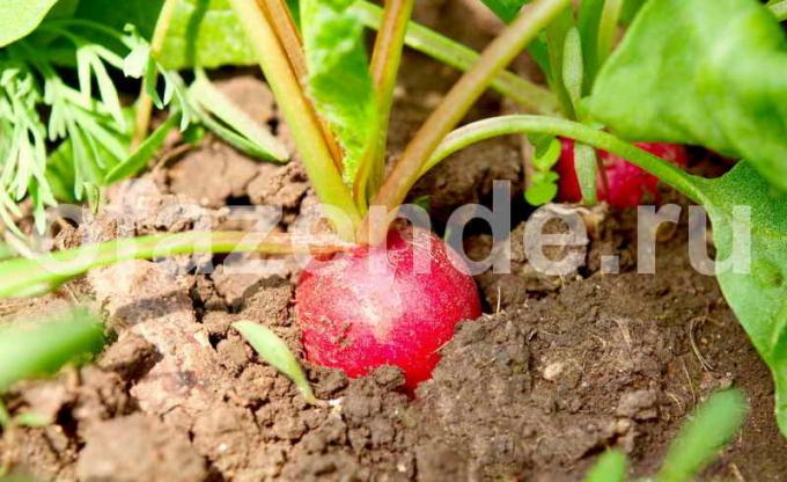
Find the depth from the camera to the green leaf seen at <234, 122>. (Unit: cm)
27.9 centimeters
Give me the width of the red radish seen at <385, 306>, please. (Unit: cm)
3.1 centimeters
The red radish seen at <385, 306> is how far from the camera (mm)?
238 millimeters
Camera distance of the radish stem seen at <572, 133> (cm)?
23.9 centimeters
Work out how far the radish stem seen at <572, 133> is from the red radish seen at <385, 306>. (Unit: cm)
4.4 centimeters
